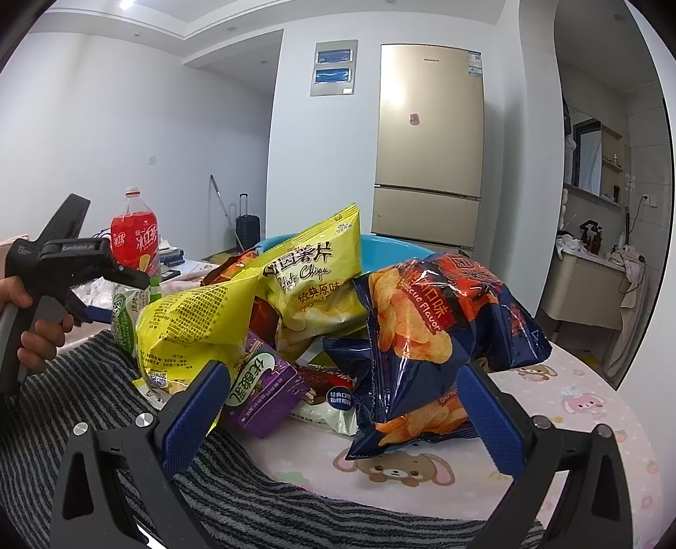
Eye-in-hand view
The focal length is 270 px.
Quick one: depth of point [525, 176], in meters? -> Point [525, 176] lies at roughly 1.067 meters from the camera.
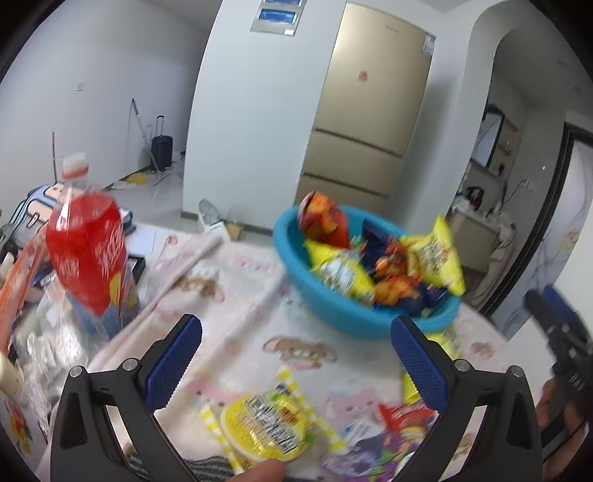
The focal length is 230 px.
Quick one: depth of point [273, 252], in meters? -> Point [273, 252] lies at roughly 0.472 meters from the camera.
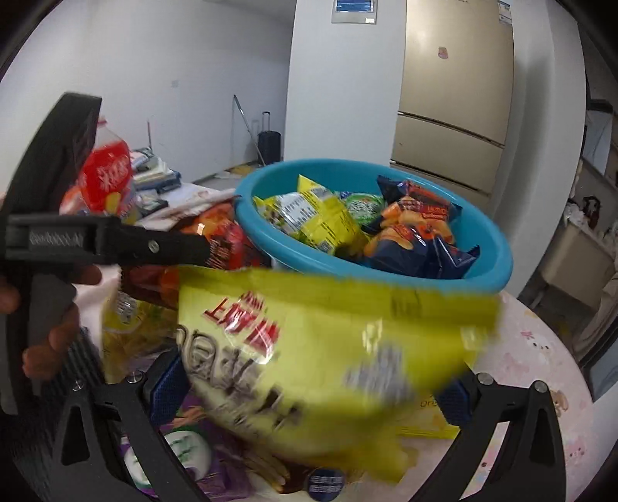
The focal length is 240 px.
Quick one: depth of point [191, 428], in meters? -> Point [191, 428] lies at roughly 0.114 meters from the camera.
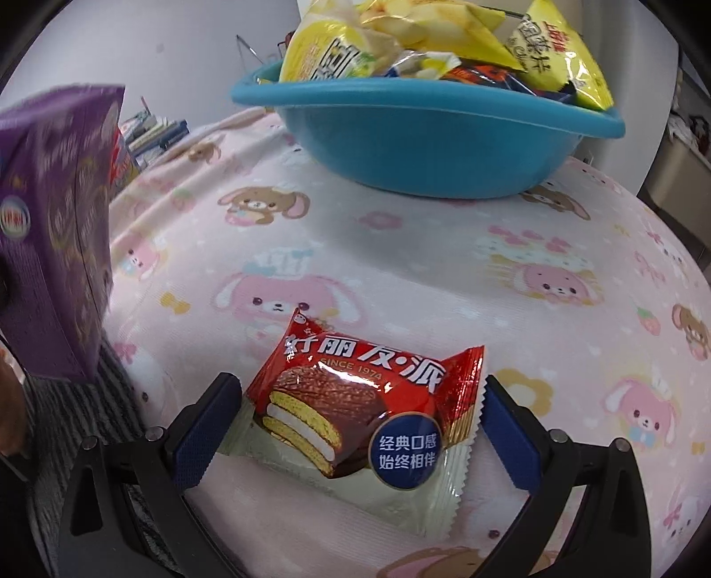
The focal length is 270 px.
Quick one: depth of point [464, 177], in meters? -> Point [464, 177] lies at roughly 0.146 meters from the camera.
